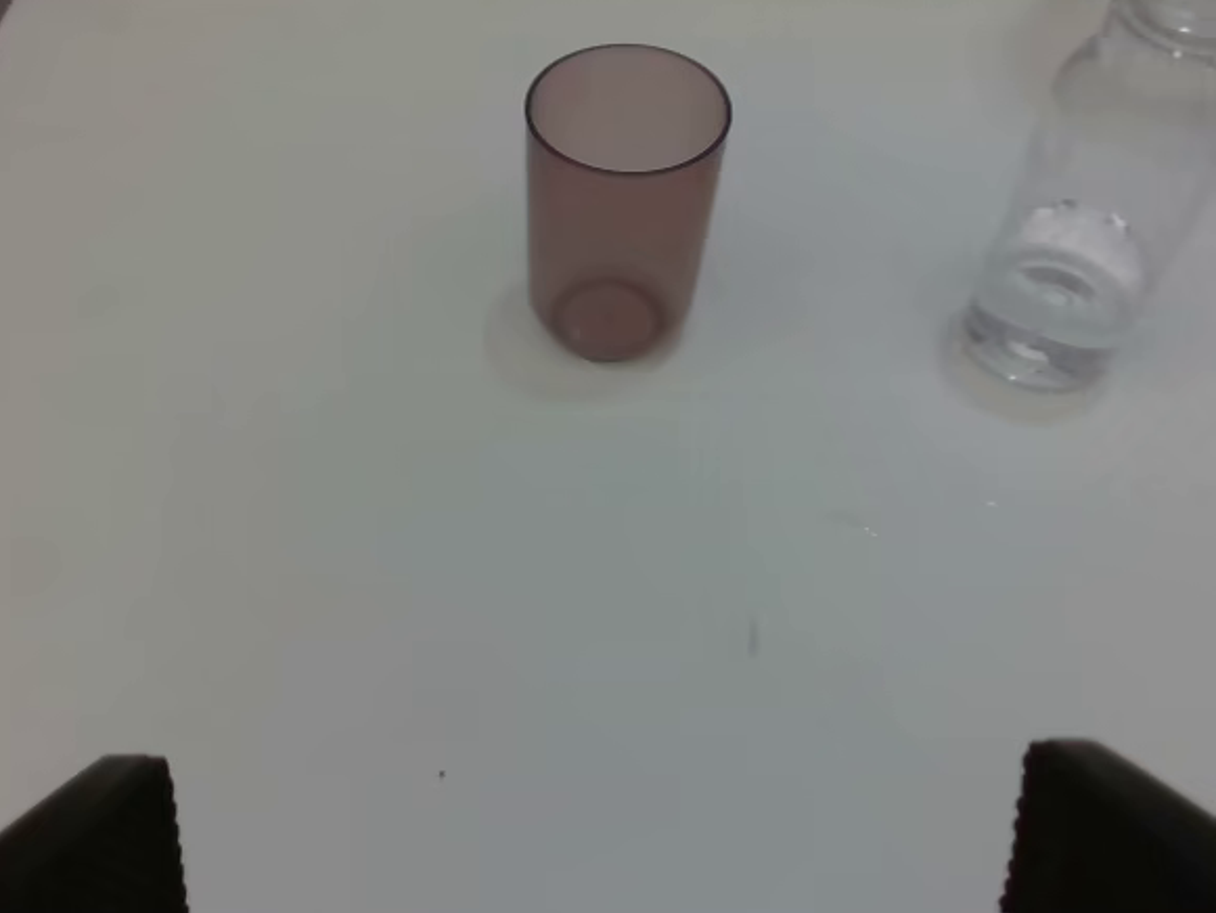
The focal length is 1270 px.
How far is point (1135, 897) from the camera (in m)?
0.096
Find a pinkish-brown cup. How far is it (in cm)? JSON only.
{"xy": [624, 204], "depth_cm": 39.3}
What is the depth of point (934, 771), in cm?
36.6
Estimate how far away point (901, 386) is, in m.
0.459
